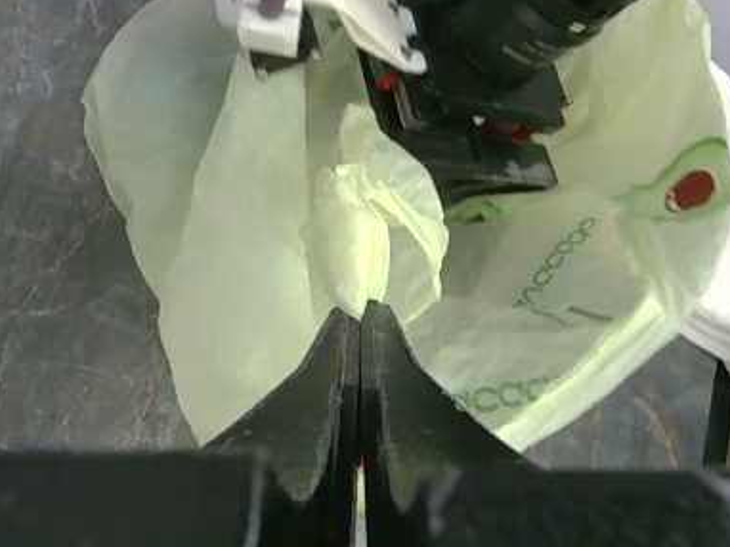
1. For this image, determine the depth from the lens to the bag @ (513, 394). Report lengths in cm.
about 23.3 cm
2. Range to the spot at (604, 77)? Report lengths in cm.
about 33.4 cm
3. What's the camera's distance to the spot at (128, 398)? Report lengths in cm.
about 34.1 cm
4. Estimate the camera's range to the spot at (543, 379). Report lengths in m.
about 0.235 m
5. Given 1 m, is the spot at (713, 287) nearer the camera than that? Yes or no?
yes
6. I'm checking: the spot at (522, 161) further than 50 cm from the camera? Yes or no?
no
